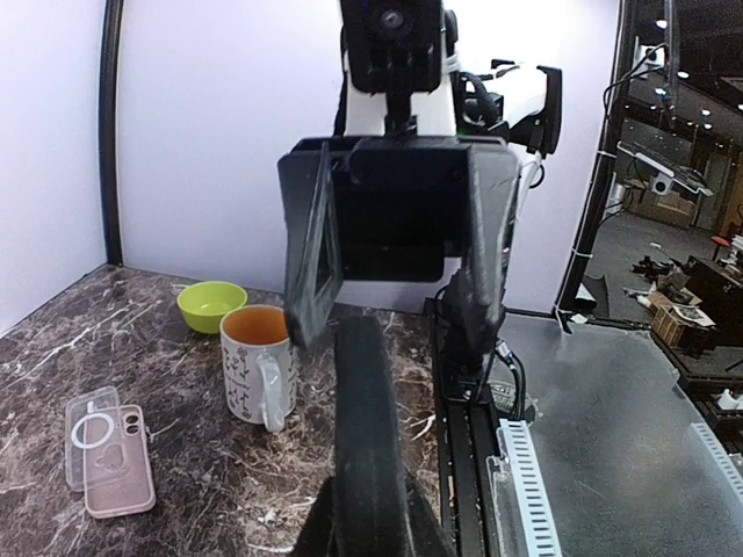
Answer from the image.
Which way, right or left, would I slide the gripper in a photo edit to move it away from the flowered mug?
right
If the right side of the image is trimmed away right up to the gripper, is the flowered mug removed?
no
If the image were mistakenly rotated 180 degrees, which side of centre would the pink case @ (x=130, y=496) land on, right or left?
right
